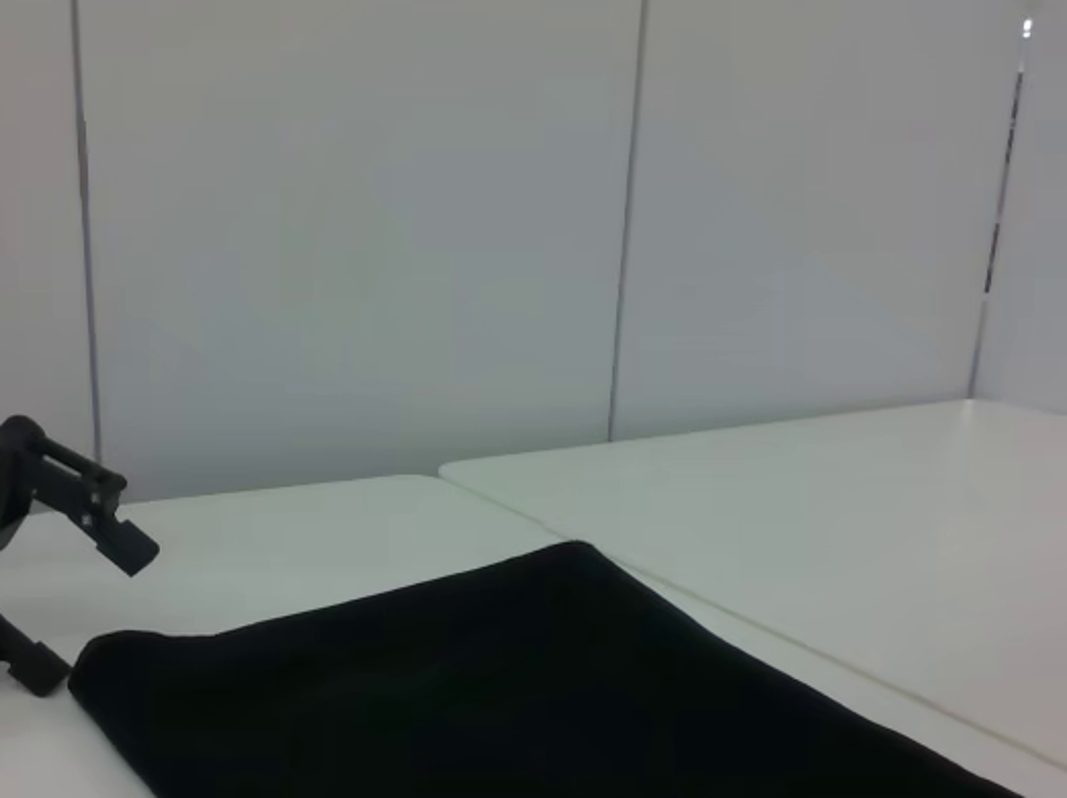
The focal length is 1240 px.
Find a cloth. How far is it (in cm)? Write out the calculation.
Pixel: (508, 766)
Endpoints: (125, 758), (941, 758)
Span in pixels = 941 - 125 = 816 px
Physical span: about 29.7 cm
Depth = focal length * physical span / span in pixels = 1240 * 29.7 / 816 = 45.1 cm
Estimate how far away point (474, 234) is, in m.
0.896
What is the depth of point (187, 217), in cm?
80.1
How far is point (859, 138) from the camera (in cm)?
103.4
